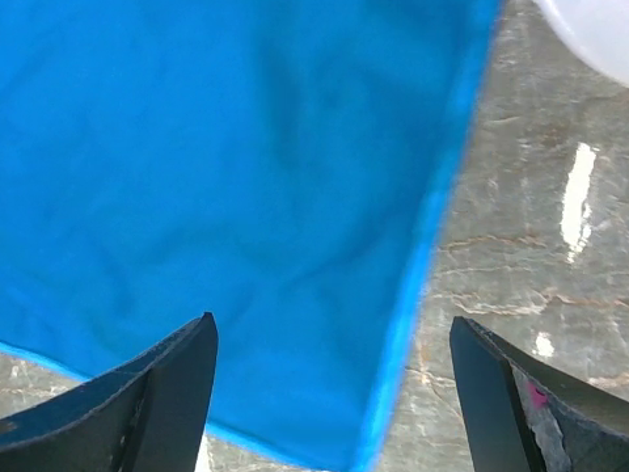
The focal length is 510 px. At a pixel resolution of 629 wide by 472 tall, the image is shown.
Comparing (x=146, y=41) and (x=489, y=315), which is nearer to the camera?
(x=489, y=315)

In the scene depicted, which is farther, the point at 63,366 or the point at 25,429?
the point at 63,366

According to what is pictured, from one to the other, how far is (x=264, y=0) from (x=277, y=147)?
0.201ft

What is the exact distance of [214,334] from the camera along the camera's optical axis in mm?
148

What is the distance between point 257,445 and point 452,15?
0.240 m

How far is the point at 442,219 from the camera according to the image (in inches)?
8.60

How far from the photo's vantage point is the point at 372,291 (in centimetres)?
23.9

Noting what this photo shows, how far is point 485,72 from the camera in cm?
19.8

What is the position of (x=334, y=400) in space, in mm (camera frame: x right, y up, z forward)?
(11, -85, 262)

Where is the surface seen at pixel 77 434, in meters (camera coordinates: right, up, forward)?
(-0.033, -0.028, 0.072)

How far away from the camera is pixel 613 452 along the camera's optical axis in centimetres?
6.0

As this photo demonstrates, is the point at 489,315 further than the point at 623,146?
Yes

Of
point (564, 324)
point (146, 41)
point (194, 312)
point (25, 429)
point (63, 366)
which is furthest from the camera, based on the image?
point (63, 366)

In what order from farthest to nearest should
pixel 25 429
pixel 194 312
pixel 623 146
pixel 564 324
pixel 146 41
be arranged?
pixel 194 312
pixel 146 41
pixel 564 324
pixel 623 146
pixel 25 429

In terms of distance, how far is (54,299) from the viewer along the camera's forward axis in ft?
1.030

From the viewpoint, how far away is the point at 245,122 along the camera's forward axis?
0.782 feet

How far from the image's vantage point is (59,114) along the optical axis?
276mm

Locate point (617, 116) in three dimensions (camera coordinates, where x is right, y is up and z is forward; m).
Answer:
(0.113, 0.045, 0.185)

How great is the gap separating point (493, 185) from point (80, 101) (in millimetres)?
208

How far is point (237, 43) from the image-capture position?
0.755 ft

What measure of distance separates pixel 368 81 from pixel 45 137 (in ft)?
0.595

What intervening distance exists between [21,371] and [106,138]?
18.3cm

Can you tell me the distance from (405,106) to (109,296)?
0.198 meters
